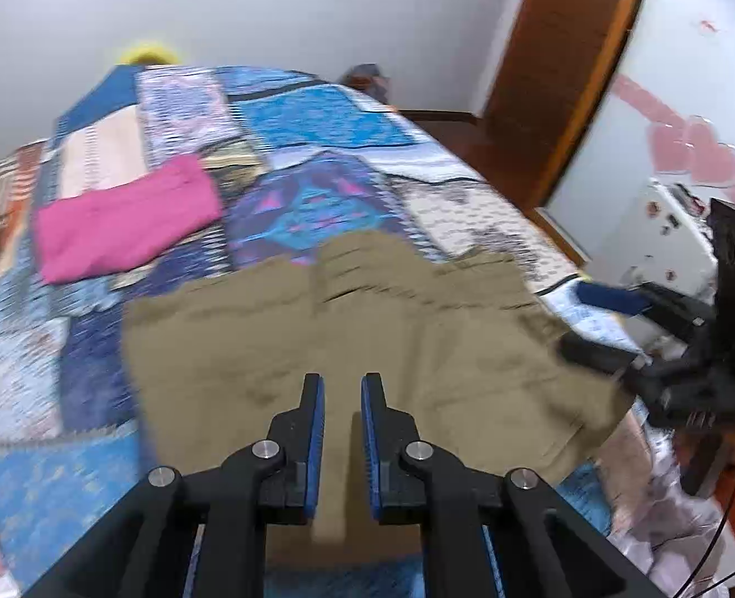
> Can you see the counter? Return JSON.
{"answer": false}
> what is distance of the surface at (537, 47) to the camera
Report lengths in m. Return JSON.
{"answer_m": 1.519}
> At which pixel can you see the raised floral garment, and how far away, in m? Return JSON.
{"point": null, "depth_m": null}
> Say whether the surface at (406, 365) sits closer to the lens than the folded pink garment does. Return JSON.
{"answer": true}
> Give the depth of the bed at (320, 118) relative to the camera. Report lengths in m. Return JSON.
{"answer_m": 0.528}
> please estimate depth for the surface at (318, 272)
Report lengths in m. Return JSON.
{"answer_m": 0.223}
